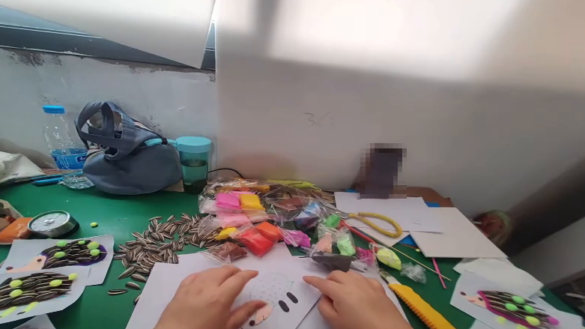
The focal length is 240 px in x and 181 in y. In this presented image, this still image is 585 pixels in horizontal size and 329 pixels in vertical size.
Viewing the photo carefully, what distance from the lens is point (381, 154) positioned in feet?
1.982

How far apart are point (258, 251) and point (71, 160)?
0.471m

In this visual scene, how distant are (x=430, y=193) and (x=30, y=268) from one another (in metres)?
0.880

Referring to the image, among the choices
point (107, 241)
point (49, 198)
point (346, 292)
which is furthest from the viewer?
point (49, 198)

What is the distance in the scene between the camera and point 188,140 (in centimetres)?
48.9

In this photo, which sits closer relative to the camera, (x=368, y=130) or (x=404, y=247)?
(x=404, y=247)

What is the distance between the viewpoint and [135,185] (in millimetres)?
499

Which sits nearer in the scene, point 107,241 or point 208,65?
point 107,241

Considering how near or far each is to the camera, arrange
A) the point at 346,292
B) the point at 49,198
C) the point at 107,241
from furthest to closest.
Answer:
the point at 49,198 → the point at 107,241 → the point at 346,292

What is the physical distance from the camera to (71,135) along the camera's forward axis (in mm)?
469

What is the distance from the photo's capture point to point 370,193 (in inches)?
24.77

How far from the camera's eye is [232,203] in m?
0.452

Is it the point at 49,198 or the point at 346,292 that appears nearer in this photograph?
the point at 346,292

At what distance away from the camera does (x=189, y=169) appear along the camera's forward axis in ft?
1.710

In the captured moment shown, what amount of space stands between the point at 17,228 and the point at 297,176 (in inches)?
23.08

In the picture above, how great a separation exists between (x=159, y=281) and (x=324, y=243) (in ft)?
0.958

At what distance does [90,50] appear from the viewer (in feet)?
1.405

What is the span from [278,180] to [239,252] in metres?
0.306

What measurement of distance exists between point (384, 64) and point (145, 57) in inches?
16.86

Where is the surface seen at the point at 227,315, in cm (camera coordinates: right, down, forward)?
(-7.2, 22.6, 23.0)

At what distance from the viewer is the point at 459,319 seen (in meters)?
0.357

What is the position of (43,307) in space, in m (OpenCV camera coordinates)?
(-0.321, 0.242, 0.233)

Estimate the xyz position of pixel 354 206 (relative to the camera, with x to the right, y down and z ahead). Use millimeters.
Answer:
(148, 139, 591)
